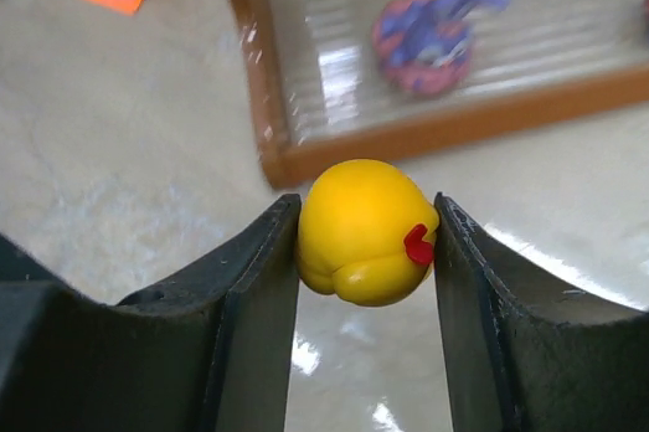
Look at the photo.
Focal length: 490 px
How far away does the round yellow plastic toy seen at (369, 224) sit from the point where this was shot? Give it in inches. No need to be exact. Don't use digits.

four inches

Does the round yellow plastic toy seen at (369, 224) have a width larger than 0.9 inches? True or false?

true

